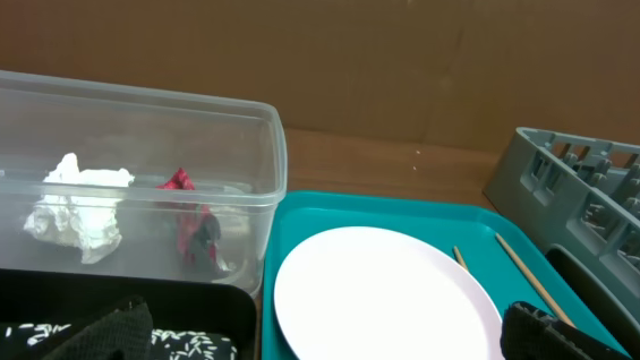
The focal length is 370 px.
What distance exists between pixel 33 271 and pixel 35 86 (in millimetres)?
202

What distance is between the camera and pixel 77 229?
24.4 cm

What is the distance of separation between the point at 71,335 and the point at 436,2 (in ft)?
1.98

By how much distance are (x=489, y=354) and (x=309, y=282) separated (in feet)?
0.49

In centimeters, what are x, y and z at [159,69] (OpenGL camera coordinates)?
(-23.9, 16.5, -55.5)

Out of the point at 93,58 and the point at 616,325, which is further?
the point at 93,58

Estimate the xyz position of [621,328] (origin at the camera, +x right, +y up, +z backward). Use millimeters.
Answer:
(265, -131, -311)

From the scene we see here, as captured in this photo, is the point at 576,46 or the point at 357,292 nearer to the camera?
the point at 357,292

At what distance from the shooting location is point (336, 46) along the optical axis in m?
0.56

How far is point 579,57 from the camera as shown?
618 millimetres

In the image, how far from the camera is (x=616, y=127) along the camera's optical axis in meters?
0.70

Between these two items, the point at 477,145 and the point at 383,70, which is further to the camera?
the point at 477,145

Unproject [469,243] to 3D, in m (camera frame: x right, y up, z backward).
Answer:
(0.172, -0.074, -0.416)

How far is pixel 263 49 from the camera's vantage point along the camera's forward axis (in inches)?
21.84

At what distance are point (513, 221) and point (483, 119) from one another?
0.828 ft

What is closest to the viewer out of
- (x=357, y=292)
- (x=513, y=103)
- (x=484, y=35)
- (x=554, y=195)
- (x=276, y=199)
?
(x=276, y=199)

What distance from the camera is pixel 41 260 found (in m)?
0.25

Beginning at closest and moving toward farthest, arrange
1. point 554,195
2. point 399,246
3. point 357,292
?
1. point 357,292
2. point 399,246
3. point 554,195

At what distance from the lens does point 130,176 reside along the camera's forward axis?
40.3 cm

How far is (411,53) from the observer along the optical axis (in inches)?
22.94

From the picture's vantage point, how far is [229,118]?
0.39 meters

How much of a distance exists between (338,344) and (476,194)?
36.0 cm

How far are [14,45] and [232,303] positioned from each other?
0.53 m
